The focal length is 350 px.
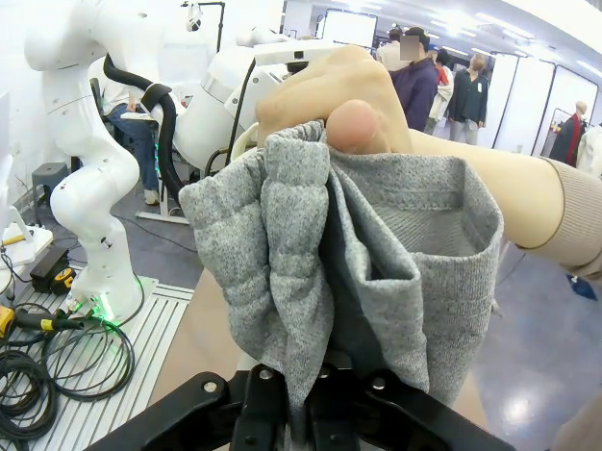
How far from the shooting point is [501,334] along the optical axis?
188.3cm

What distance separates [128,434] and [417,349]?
84mm

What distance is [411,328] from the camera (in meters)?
0.09

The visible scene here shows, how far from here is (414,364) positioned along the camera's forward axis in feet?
0.31

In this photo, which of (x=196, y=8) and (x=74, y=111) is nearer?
(x=74, y=111)

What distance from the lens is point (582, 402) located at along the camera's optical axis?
4.521ft

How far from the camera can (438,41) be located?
17.479ft

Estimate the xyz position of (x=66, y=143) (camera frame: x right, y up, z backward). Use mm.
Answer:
(-477, 171, -589)

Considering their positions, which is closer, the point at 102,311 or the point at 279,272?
the point at 279,272

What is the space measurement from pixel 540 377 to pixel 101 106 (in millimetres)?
3751

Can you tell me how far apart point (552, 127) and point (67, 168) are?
5.42 metres

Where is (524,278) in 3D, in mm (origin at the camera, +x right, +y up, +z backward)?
(1843, -423, -2452)

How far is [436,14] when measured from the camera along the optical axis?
16.347 feet

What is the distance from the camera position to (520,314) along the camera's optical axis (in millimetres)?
2056

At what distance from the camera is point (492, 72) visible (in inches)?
205.43

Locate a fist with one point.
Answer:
(335, 100)

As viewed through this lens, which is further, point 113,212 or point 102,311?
point 113,212

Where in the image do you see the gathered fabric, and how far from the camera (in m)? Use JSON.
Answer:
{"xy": [291, 272], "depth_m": 0.098}

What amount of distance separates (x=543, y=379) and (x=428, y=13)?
589.2 centimetres
